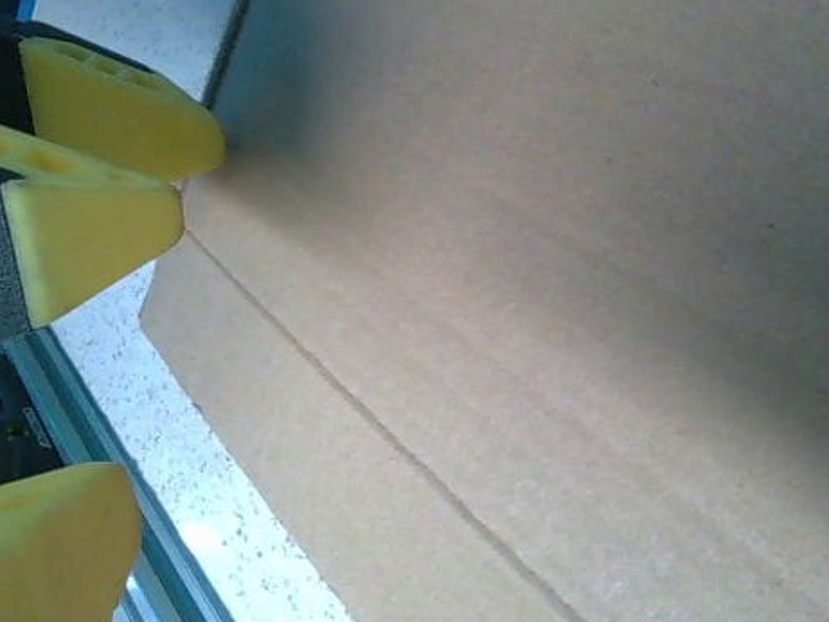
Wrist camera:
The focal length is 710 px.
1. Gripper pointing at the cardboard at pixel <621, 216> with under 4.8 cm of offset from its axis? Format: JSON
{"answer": true}
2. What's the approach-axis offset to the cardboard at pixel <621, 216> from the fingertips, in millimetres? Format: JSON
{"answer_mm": 61}
